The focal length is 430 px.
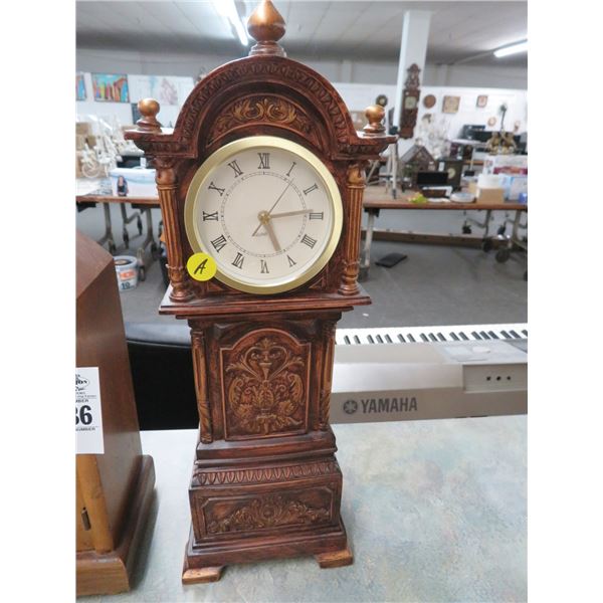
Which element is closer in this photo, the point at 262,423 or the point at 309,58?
the point at 262,423

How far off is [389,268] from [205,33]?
5.37 m

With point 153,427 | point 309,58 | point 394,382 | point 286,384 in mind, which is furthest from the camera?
point 309,58

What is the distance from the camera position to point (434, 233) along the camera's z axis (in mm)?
5172

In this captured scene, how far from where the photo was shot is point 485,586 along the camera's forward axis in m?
0.80

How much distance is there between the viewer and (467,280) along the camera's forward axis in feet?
13.0

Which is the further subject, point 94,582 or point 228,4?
point 228,4

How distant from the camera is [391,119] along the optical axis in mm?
5832

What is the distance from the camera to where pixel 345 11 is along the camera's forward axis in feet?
17.2

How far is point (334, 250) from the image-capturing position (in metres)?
0.72

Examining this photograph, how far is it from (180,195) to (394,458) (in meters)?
0.81

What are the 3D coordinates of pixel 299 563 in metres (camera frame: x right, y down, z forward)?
(0.00, 0.52, 0.86)

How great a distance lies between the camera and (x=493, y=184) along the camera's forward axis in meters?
3.78

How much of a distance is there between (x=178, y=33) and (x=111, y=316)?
310 inches

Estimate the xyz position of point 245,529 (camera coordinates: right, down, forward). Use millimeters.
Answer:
(-111, 452, 855)

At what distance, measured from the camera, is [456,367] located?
1296 mm

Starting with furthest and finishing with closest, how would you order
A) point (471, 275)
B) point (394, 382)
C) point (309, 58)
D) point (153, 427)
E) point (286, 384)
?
point (309, 58) > point (471, 275) > point (153, 427) > point (394, 382) > point (286, 384)

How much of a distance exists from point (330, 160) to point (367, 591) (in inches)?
30.2

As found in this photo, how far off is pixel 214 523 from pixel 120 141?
14.6 ft

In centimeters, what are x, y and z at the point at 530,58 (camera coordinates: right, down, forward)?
(35, -38, 67)

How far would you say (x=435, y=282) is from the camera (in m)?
3.89

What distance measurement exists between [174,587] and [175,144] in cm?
78

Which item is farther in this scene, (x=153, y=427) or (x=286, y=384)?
(x=153, y=427)
